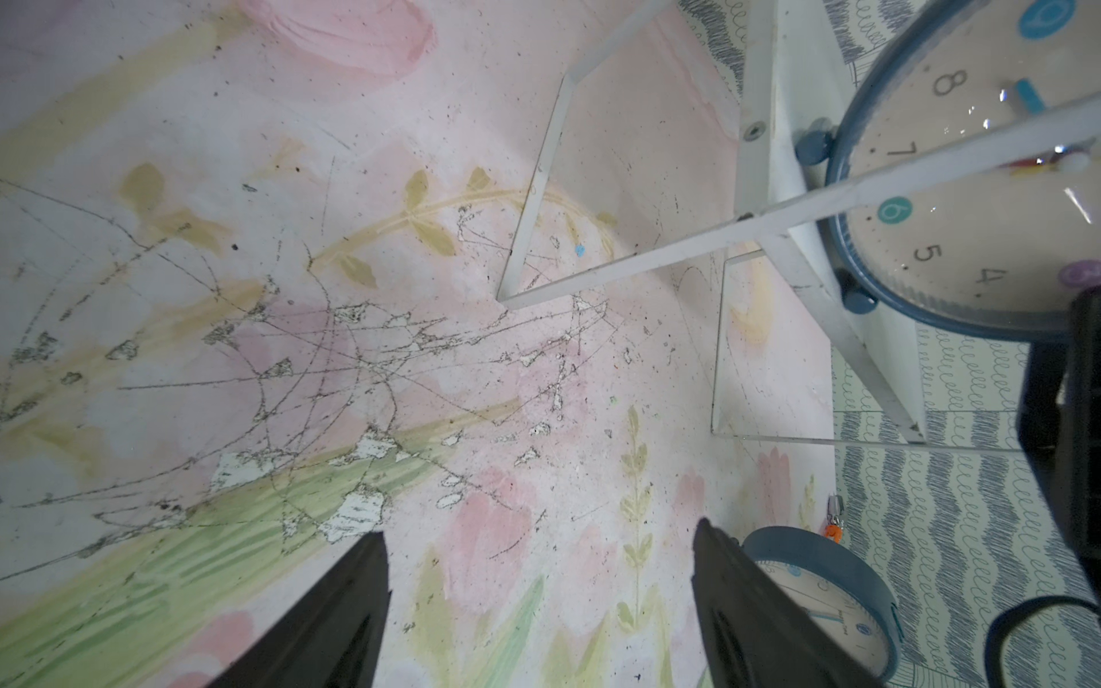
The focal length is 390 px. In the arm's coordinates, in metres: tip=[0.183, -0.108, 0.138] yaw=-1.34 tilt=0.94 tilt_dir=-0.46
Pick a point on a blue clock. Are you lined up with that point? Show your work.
Blue clock: pixel (823, 577)
Spot straight below the gripper: (374, 488)
Error right in the picture: about 0.327 m
Error up in the picture: about -0.088 m
Picture right, in the arm's axes = (cos(yaw), sin(yaw)) = (cos(-1.34), sin(-1.34)) = (0.229, -0.973)
Picture up, in the arm's axes = (-sin(yaw), cos(yaw)) = (0.973, 0.229)
Move = error right * picture right + error up * picture up = 0.327 * (0.229, -0.973) + (-0.088) * (0.973, 0.229) = (-0.011, -0.338) m
Goal = tip + move = (0.183, -0.108) + (-0.011, -0.338) = (0.172, -0.446) m
Length of the move = sqrt((-0.011)^2 + (-0.338)^2) = 0.338 m
Lined up (within 0.02 m)? 0.338 >= 0.02, so no
